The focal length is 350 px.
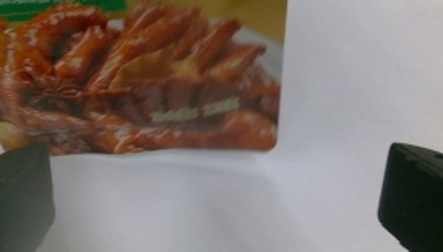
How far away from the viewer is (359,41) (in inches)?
10.08

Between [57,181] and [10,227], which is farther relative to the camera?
[57,181]

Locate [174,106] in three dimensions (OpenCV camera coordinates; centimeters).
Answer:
(-2.4, -1.0, 17.5)

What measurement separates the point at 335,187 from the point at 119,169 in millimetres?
123

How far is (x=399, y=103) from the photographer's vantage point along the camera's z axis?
0.763 ft

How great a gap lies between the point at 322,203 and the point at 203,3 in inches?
5.00

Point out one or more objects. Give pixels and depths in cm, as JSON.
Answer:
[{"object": "pouch", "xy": [116, 77], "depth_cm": 15.5}]

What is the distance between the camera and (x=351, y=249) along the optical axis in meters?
0.188

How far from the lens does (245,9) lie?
13.2cm

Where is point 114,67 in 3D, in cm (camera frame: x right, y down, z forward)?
(-4.7, -2.5, 15.0)

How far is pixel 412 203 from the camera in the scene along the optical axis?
8.5 cm

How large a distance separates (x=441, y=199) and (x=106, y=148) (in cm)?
16.6

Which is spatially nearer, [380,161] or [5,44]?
[5,44]

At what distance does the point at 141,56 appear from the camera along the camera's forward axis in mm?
147

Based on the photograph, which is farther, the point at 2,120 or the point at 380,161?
the point at 380,161

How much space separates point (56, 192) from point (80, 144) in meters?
0.032

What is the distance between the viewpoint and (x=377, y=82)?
9.44 inches

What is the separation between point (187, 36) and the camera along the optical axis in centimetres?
14.1
